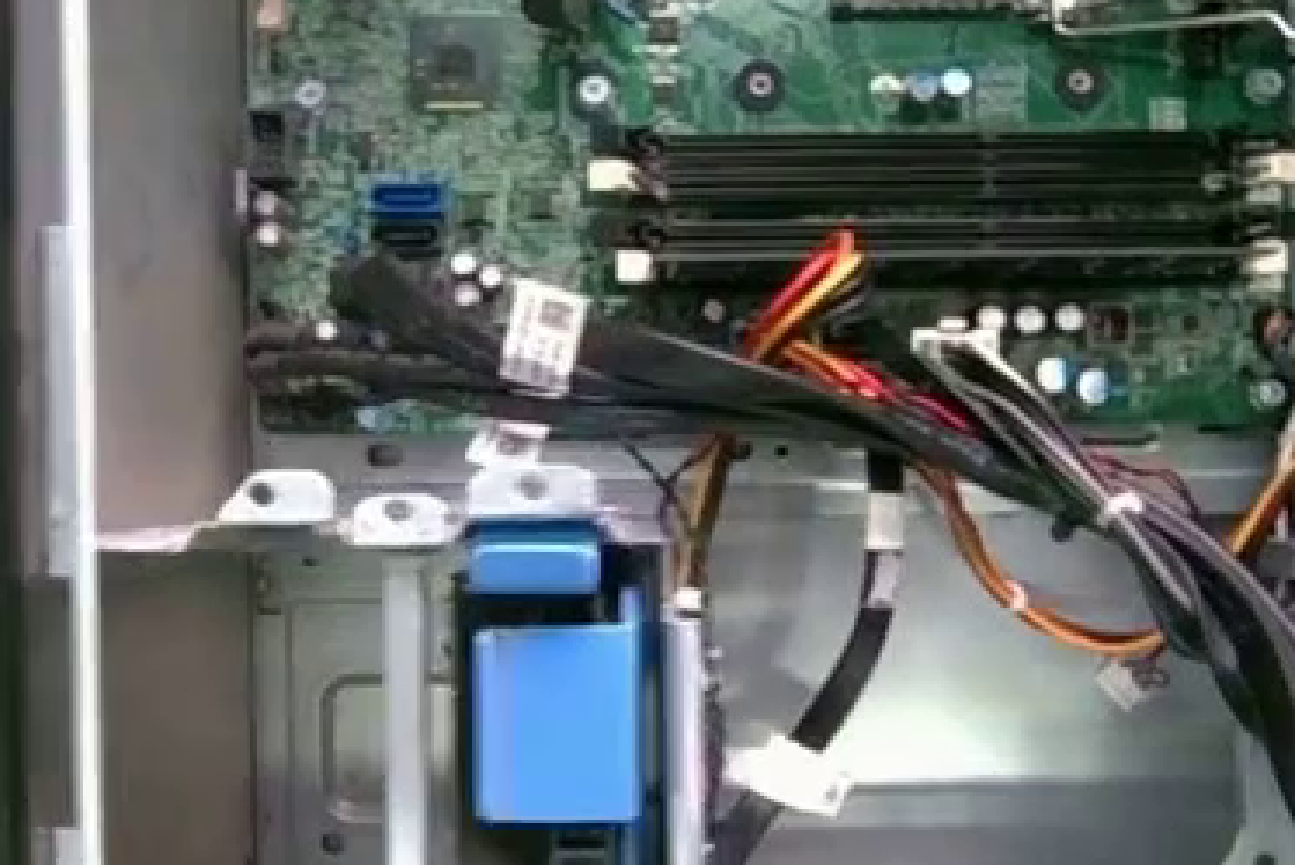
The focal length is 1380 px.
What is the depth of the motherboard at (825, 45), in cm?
32.0
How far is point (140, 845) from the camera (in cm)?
24.8
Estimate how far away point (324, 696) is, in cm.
33.5
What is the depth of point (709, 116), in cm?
32.0
